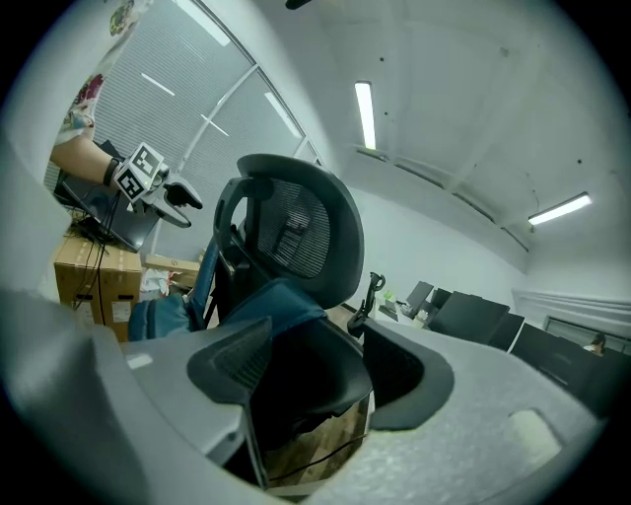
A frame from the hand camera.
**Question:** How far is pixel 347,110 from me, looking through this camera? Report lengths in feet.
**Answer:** ~6.5 feet

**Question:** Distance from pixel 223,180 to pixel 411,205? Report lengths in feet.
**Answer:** ~10.1 feet

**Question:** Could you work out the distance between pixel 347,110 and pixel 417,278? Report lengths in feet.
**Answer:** ~10.5 feet

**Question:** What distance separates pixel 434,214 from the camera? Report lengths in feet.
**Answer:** ~7.9 feet

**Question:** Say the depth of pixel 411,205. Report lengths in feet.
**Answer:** ~8.4 feet

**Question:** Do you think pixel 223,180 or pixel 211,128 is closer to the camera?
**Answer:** Pixel 211,128

